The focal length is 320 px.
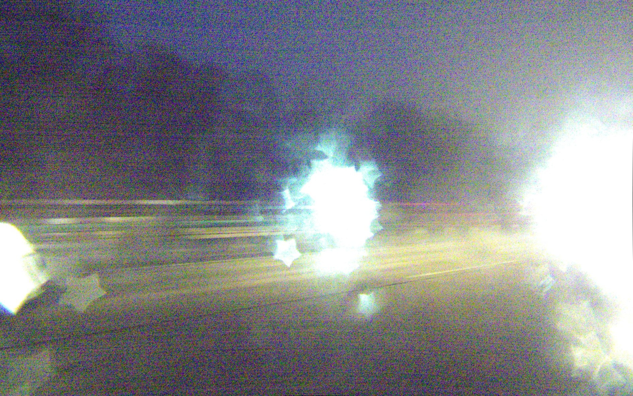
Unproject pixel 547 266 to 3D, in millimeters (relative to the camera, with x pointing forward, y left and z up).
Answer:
(7633, -5382, -1485)

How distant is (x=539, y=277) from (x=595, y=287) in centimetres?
93

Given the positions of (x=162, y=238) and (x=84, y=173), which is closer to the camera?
(x=162, y=238)

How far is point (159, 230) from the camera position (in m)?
8.72

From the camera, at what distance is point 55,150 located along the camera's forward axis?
31431 millimetres

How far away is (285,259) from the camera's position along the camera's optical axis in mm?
8136

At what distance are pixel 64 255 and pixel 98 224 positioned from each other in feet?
3.11

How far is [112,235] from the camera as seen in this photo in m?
8.20

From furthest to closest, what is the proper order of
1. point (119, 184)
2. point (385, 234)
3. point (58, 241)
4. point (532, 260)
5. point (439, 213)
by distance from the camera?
point (119, 184) > point (439, 213) > point (385, 234) > point (532, 260) > point (58, 241)

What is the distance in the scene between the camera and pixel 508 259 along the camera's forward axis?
8488mm

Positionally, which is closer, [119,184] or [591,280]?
[591,280]

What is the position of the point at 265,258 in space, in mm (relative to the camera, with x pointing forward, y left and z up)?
(8058, 1320, -1394)

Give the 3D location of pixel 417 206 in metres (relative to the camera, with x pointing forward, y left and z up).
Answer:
(17.38, -5.29, -0.32)

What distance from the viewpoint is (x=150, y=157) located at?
33992 mm

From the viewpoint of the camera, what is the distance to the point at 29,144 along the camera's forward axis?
29.0 m

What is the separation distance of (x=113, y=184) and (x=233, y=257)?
21003mm

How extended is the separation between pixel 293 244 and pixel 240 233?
173cm

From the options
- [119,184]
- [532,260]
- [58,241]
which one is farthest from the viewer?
[119,184]

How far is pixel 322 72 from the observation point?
44.4 inches

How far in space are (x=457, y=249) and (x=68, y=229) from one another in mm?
11405

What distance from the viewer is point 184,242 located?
944 cm

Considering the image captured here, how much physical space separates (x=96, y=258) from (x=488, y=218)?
16.6 m
